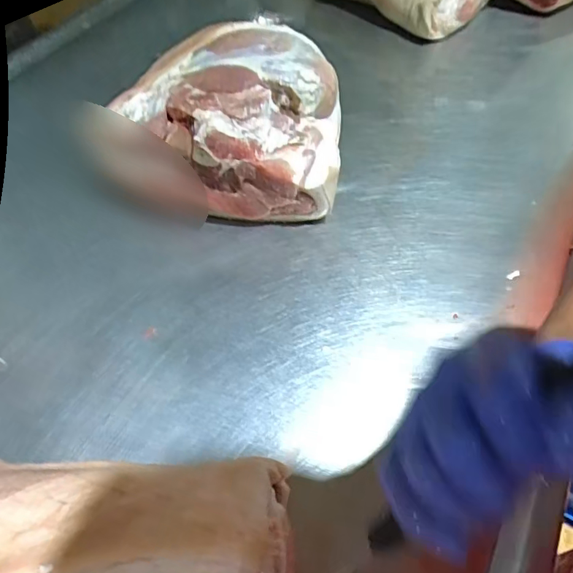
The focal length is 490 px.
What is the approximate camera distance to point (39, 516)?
0.330 metres

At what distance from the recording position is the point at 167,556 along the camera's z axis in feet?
1.006

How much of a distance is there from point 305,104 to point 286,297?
27.1 cm

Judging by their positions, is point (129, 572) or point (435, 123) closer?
point (129, 572)

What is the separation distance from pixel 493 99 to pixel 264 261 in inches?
22.57

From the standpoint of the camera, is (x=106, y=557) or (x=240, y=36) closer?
(x=106, y=557)

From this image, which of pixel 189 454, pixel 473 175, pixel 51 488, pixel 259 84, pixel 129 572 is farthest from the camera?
pixel 473 175

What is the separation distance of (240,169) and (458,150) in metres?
0.373

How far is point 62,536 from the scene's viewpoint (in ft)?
1.039

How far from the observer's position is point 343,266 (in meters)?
0.634

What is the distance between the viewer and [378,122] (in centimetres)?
82.3

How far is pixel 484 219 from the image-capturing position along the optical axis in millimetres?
675

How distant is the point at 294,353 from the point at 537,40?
0.846m

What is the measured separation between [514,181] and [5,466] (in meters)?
0.727

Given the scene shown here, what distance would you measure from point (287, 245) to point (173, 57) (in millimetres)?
322

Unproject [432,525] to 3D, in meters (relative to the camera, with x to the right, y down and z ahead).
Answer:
(0.062, 0.102, 0.207)

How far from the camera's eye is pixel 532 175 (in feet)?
2.463

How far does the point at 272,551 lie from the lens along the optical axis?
1.236ft

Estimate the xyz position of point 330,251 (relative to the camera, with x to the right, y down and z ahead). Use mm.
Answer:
(59, -46, 646)

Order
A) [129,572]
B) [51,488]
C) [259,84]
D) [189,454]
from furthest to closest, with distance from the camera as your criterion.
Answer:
[259,84]
[189,454]
[51,488]
[129,572]

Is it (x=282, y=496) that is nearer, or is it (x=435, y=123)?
(x=282, y=496)

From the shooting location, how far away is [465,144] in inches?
30.71

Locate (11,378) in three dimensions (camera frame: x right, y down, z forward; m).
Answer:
(-0.319, 0.106, 0.564)
